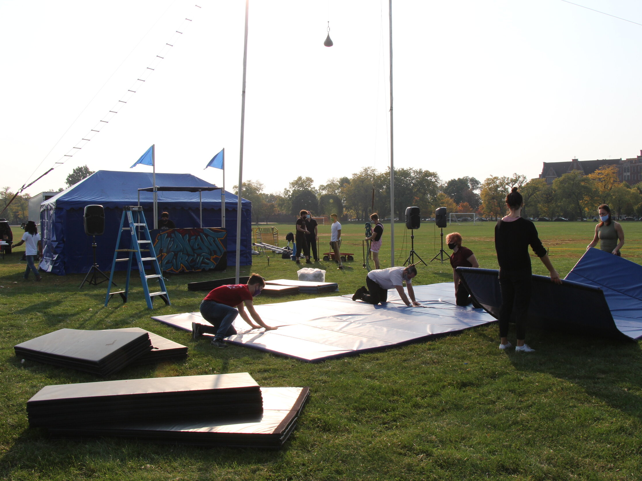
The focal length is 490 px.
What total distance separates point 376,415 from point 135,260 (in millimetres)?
12376

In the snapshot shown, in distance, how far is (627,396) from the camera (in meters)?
3.98

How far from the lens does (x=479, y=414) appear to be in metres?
3.75

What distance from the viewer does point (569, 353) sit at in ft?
17.5

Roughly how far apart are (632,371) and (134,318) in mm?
6793

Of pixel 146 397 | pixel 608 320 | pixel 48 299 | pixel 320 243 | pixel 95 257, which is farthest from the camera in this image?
pixel 320 243

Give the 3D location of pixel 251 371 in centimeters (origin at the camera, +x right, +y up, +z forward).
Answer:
(-71, -134, 499)

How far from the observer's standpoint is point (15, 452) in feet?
10.9

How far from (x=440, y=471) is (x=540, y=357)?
2.84 m

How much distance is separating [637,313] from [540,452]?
16.7ft

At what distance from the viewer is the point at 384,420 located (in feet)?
12.2

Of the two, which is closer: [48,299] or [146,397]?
[146,397]

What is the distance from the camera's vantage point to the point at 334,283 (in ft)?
35.8

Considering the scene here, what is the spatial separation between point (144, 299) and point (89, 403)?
21.4 ft

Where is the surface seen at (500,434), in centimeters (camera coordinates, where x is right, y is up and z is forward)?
(125, -136, 337)

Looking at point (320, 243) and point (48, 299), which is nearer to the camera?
point (48, 299)

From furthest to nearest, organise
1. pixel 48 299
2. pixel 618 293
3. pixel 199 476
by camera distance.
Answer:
pixel 48 299 > pixel 618 293 > pixel 199 476

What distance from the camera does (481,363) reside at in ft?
16.7

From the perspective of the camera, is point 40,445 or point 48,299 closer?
point 40,445

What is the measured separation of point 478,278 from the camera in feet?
21.3

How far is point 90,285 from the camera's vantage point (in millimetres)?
11844

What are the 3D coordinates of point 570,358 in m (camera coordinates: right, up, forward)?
(2.64, -1.25, 5.09)

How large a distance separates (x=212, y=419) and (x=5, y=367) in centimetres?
297
